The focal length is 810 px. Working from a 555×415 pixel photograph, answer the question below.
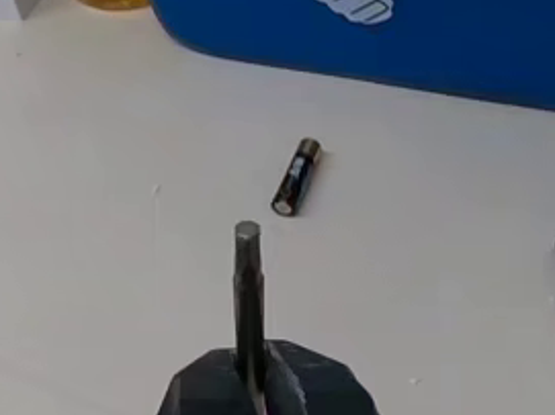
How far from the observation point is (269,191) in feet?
1.544

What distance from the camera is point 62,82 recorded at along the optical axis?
21.56 inches

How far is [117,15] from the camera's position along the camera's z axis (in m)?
0.590

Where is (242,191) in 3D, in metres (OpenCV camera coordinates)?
(-0.021, -0.009, 0.472)

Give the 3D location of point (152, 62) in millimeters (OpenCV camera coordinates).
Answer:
(-85, -97, 553)

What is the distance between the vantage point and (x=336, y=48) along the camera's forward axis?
20.00 inches

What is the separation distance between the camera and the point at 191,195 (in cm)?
47.2

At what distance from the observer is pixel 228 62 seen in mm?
546

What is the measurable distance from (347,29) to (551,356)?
22.0 cm

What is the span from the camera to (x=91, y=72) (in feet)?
1.810

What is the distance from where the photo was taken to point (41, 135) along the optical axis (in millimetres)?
515

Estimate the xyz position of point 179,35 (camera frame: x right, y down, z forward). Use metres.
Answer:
(-0.065, -0.111, 0.541)

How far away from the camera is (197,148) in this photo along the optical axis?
0.496m

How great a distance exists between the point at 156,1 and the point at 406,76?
0.162 metres
